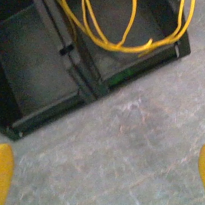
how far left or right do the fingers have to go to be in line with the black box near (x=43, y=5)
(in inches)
2.6 in to the left, roughly.

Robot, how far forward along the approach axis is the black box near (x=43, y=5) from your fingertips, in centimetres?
17.4 cm in the pointing direction.

